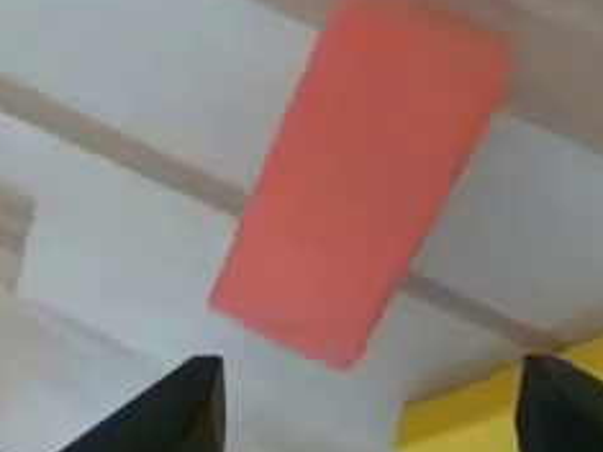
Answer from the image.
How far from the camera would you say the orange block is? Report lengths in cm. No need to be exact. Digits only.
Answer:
13
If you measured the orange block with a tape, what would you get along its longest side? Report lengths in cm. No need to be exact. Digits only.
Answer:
7
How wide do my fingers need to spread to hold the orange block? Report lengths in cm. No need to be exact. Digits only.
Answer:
3
